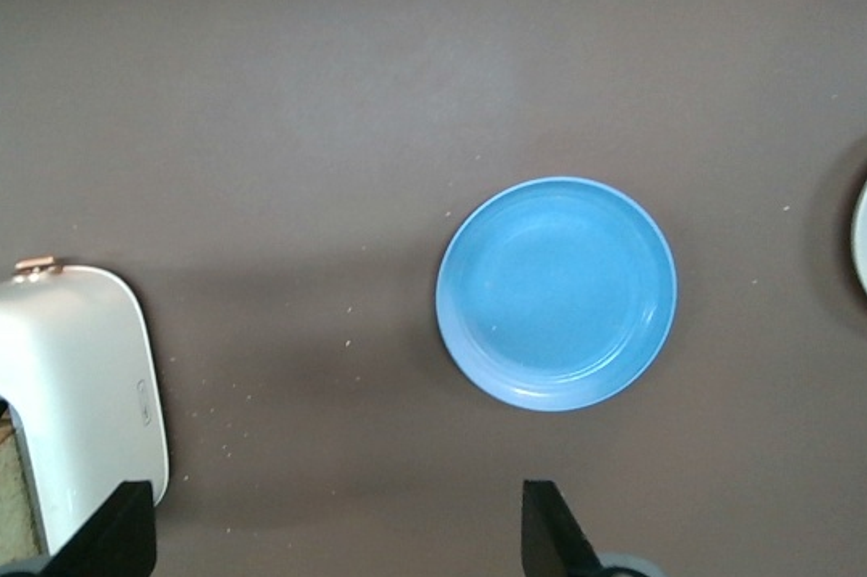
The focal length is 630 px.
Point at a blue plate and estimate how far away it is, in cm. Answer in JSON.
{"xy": [555, 291], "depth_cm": 53.2}
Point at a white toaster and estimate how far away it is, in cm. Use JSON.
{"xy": [47, 346], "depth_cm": 40.4}
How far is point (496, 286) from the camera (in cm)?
53.2
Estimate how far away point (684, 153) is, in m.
0.520
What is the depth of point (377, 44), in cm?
51.2
